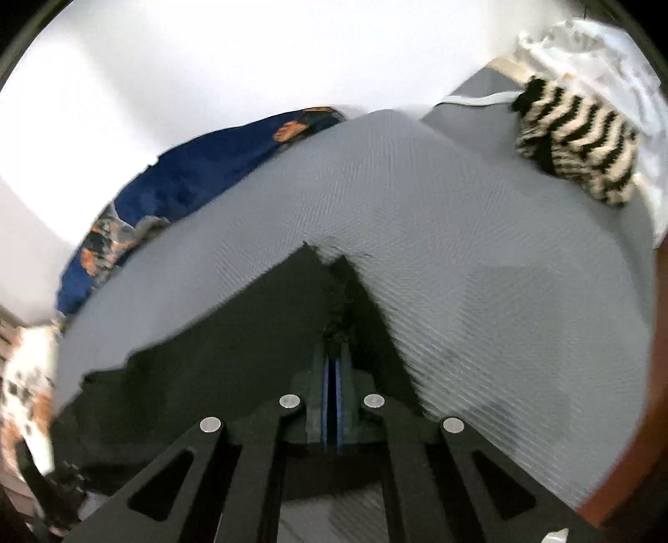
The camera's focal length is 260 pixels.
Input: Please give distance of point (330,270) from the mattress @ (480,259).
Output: Around 137 mm, point to point.
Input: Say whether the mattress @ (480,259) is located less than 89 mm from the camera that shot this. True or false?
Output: False.
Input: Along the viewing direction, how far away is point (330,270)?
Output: Its depth is about 236 mm.
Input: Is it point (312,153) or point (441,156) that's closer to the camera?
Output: The nearer one is point (441,156).
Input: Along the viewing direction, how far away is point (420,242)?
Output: I'd say 226 mm.
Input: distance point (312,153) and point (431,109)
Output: ~336 mm
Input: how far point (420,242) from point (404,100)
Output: Best guess: 431 mm.
